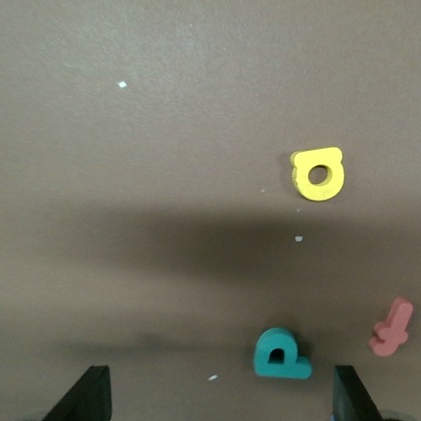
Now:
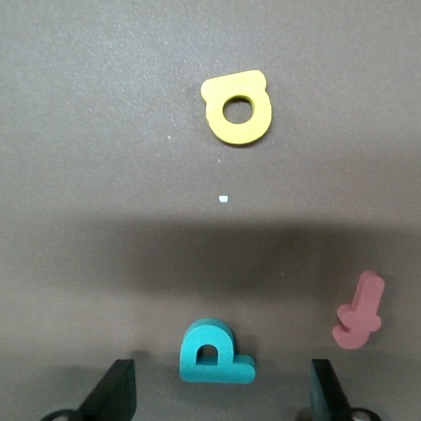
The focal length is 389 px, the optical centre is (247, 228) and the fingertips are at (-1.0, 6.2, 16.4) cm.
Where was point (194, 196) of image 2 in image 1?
[276, 235]
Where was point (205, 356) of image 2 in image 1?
[275, 357]
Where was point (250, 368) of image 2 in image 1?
[308, 367]
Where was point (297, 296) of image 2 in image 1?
[345, 313]
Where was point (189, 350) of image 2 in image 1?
[263, 352]
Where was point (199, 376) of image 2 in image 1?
[269, 371]
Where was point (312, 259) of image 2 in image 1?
[359, 286]
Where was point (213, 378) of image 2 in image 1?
[279, 373]
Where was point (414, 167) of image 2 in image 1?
out of view
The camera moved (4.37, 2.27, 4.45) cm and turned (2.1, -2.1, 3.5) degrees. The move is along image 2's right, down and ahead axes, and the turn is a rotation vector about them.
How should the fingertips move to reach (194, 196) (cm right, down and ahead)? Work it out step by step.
Match in image 1: (276, 235)
Lens distortion: small
Corrected for the turn = (276, 235) rotated by (-2.1, 2.1, -3.5) degrees = (291, 247)
Shift in x = 291 - 194 = 97 px
Pixels from centre = 291 - 247 = 44 px
Depth = (focal length * move right - pixels from centre * move ahead) / shift = (389 * 4.37 - 44 * 4.45) / 97 = (1699.93 - 195.8) / 97 = 1504.13 / 97 = 15.5 cm
Right of the camera = (x - centre x) * depth / focal length = (194 - 247) * 15.5 / 389 = -2.1 cm
Down from the camera = (y - centre y) * depth / focal length = (196 - 228) * 15.5 / 389 = -1.3 cm
Offset = (right, down, depth) - fingertips = (-2.1, -1.3, 15.5) - (-1.0, 6.2, 16.4) = (-1.1, -7.5, -0.9) cm
Is that point where the fingertips would close? no
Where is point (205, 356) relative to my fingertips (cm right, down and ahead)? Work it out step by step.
Match in image 1: (275, 357)
Lens distortion: small
Corrected for the turn = (275, 357) rotated by (-2.1, 2.1, -3.5) degrees = (298, 371)
Shift in x = 298 - 205 = 93 px
Pixels from centre = 298 - 247 = 51 px
Depth = (focal length * move right - pixels from centre * move ahead) / shift = (389 * 4.37 - 51 * 4.45) / 93 = (1699.93 - 226.95) / 93 = 1472.98 / 93 = 15.8 cm
Right of the camera = (x - centre x) * depth / focal length = (205 - 247) * 15.8 / 389 = -1.7 cm
Down from the camera = (y - centre y) * depth / focal length = (356 - 228) * 15.8 / 389 = 5.2 cm
Offset = (right, down, depth) - fingertips = (-1.7, 5.2, 15.8) - (-1.0, 6.2, 16.4) = (-0.7, -1.0, -0.6) cm
Is that point where the fingertips would close? maybe
